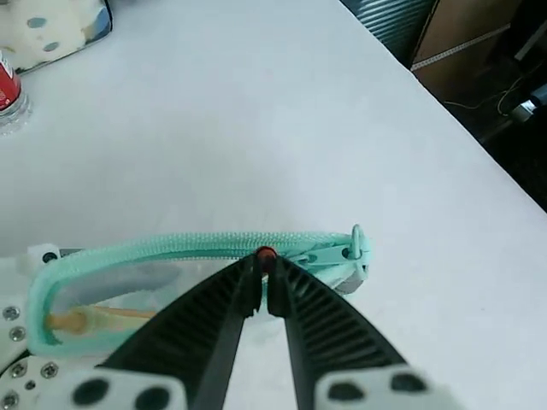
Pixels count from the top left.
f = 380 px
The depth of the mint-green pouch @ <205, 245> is 16.8 cm.
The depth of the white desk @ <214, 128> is 38.8 cm.
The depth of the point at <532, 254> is 39.4 cm.
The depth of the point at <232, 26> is 44.2 cm.
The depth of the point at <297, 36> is 45.3 cm.
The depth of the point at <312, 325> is 10.0 cm.
